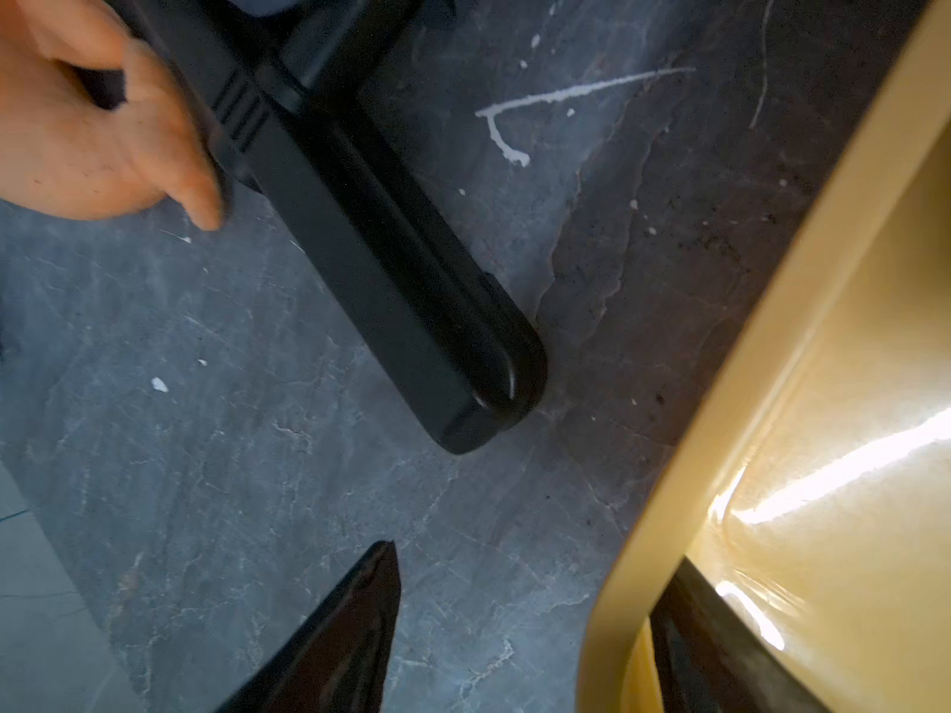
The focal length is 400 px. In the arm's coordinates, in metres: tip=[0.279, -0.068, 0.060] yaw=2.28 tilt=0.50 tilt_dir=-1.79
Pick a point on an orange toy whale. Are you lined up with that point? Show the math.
Orange toy whale: pixel (73, 159)
Going straight down, the gripper lands at: (560, 484)
Offset right in the picture ≈ -0.177 m
Offset up in the picture ≈ 0.110 m
Picture right, in the arm's axes = (cos(yaw), sin(yaw)) = (cos(2.28), sin(2.28)) = (-0.651, 0.759)
Picture up, in the arm's axes = (-sin(yaw), cos(yaw)) = (-0.759, -0.651)
Move = offset right × picture right + offset up × picture up = -0.177 × (-0.651, 0.759) + 0.110 × (-0.759, -0.651) = (0.032, -0.206) m
Goal = tip + move = (0.279, -0.068) + (0.032, -0.206) = (0.311, -0.274) m
Length of the move = √(0.032² + (-0.206)²) = 0.208 m
Lined up (within 0.02 m)? 0.208 ≥ 0.02, so no
